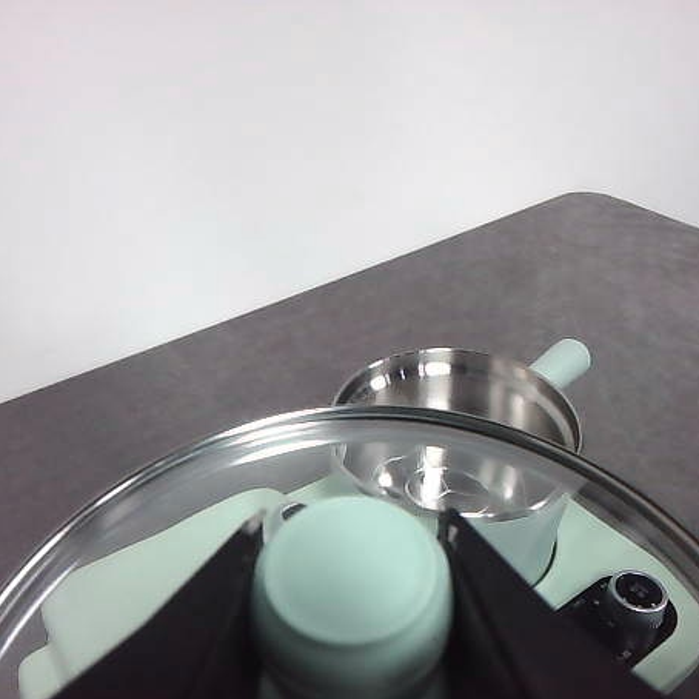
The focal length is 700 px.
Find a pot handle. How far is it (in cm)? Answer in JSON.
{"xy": [564, 361], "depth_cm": 51.9}
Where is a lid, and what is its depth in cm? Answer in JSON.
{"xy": [127, 553], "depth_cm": 16.6}
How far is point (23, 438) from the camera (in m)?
0.65
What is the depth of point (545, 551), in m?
0.40
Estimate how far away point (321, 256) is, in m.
0.84
